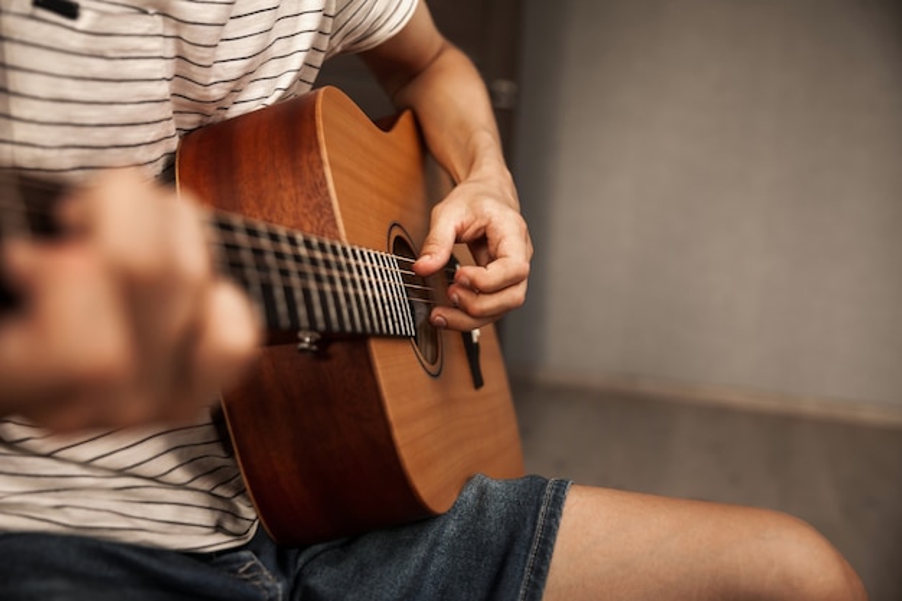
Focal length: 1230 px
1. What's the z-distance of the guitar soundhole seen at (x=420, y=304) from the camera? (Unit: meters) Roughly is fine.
The z-distance from the camera to the guitar soundhole seen at (x=420, y=304) is 0.89 m.
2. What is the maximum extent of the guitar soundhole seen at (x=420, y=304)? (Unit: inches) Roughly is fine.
Based on the photo, the length of the guitar soundhole seen at (x=420, y=304) is estimated at 4 in.
